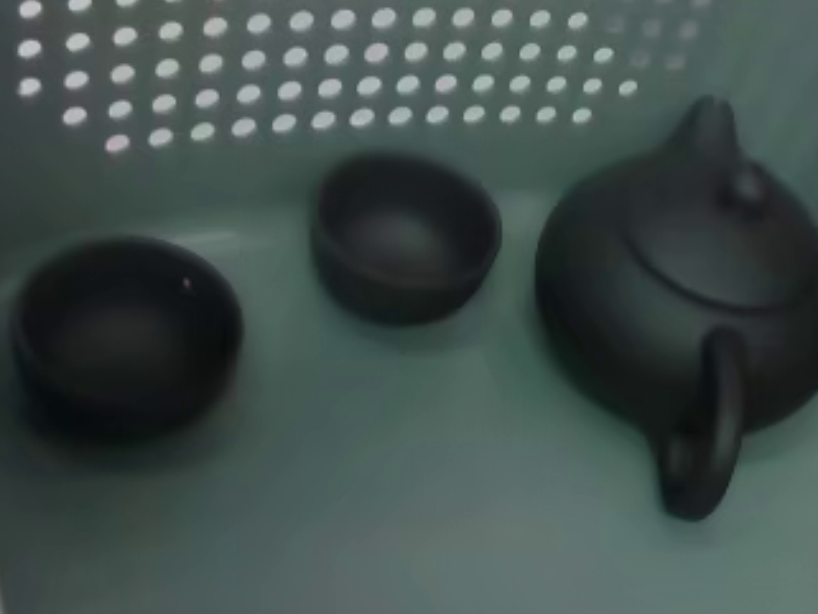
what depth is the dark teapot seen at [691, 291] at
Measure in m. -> About 0.390 m
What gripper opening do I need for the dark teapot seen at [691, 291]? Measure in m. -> About 0.076 m
